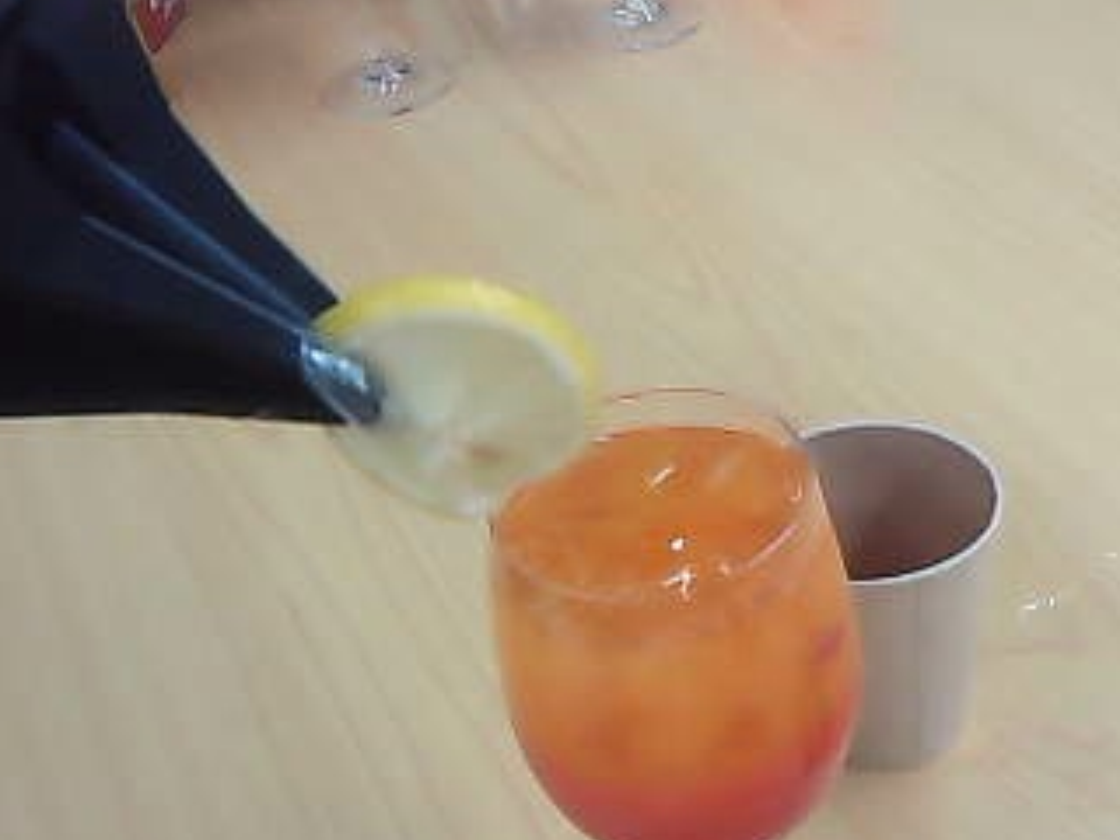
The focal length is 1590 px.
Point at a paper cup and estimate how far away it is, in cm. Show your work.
Position in the image: (911, 491)
Edges: (898, 423), (942, 749)
Size in the image = √((942 − 898)² + (749 − 423)²) = 329 px
Real size ≈ 10.4 cm
Distance = focal length × real size ÷ size in the image = 1590 × 10.4 ÷ 329 = 50.3 cm
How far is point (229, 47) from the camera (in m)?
0.98
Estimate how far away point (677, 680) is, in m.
0.30
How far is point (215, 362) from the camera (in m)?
0.28
